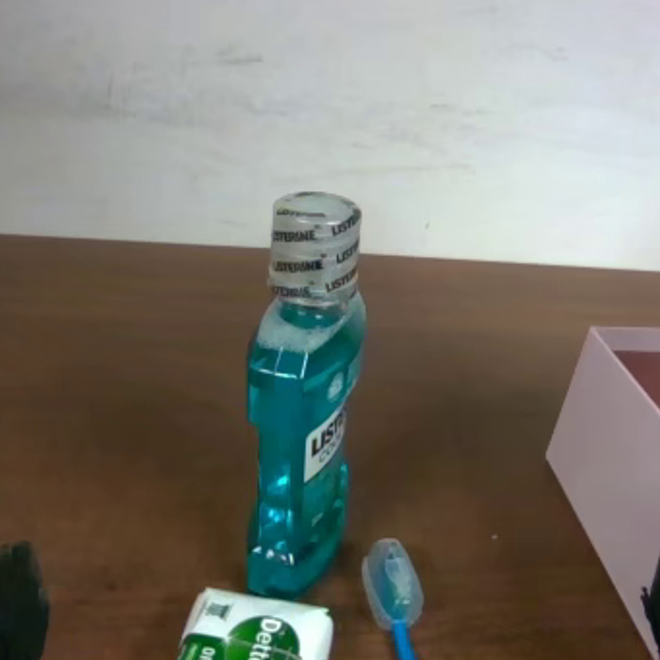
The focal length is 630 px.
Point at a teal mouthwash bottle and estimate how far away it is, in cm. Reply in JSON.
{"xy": [310, 330], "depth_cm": 22.4}
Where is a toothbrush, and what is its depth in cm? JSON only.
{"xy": [388, 577], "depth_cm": 27.5}
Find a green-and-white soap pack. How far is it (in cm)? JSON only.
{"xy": [256, 641], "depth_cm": 23.1}
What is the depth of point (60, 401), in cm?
38.8
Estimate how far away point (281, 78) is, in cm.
54.3
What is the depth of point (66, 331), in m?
0.46
